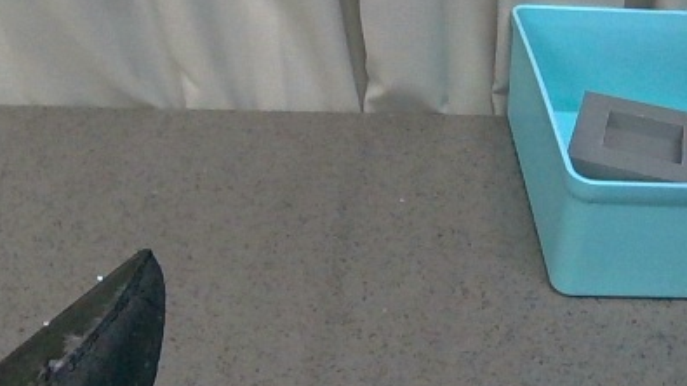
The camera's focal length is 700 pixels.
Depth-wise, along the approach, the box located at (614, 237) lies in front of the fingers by 10in.
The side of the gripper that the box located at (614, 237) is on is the right.
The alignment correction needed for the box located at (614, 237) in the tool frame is 5in to the right and 8in down.
